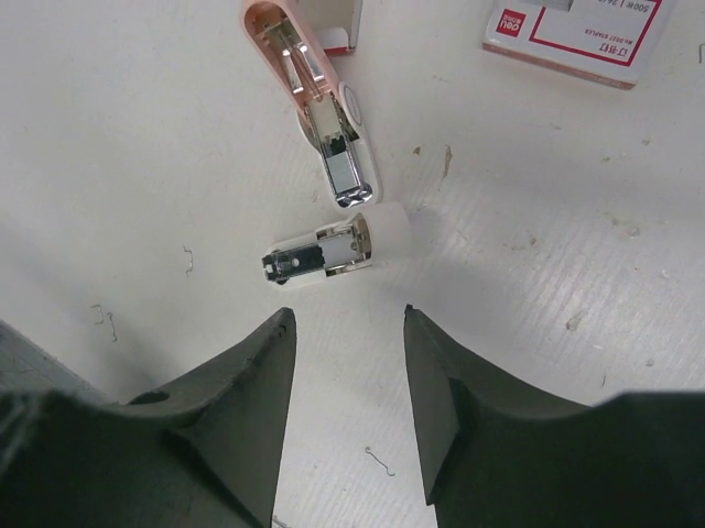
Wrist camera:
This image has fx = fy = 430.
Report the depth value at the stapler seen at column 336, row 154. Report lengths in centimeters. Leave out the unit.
21.3
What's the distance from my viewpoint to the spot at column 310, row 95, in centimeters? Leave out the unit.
20.9
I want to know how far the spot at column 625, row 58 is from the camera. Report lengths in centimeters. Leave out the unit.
17.6
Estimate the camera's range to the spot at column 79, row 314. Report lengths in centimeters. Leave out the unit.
30.1
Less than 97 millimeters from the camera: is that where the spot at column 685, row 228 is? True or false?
False
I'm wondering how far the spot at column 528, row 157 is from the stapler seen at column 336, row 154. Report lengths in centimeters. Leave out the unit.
9.2
